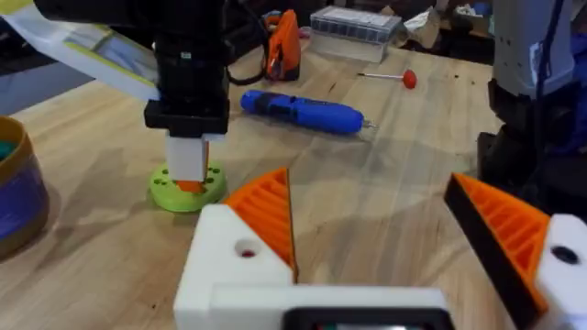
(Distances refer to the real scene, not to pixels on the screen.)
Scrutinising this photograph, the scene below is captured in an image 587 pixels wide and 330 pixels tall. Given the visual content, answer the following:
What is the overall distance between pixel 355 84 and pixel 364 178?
31.6cm

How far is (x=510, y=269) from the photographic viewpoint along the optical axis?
0.516 ft

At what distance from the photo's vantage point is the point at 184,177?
319 millimetres

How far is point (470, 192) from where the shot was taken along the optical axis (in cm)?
17.0

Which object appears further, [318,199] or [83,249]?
[318,199]

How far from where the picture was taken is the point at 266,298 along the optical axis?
0.103 m

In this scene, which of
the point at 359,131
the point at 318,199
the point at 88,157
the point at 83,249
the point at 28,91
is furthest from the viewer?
the point at 28,91

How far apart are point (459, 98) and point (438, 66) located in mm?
178

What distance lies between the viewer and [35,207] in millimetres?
328

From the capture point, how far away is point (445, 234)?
1.257 feet

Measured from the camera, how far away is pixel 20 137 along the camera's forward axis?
339 mm

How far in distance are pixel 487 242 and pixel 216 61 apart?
22.5 centimetres

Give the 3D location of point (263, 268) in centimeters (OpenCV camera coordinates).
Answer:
(-1.0, 3.8, 12.6)

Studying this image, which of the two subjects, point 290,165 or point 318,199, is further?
point 290,165

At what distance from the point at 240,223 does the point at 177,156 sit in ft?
0.591

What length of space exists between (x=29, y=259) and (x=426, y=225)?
42.0 cm

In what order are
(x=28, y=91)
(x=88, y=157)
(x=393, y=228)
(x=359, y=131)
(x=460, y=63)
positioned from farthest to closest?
(x=28, y=91), (x=460, y=63), (x=359, y=131), (x=88, y=157), (x=393, y=228)

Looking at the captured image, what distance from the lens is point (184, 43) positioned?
255 mm

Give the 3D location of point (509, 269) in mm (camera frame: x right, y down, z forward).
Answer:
(102, 48, 156)

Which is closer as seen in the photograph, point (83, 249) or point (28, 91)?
point (83, 249)

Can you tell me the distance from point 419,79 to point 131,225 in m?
0.657

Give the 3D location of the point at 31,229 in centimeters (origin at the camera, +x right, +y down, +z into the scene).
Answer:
(-25.8, 6.1, 33.3)

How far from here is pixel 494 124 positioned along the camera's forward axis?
601 millimetres
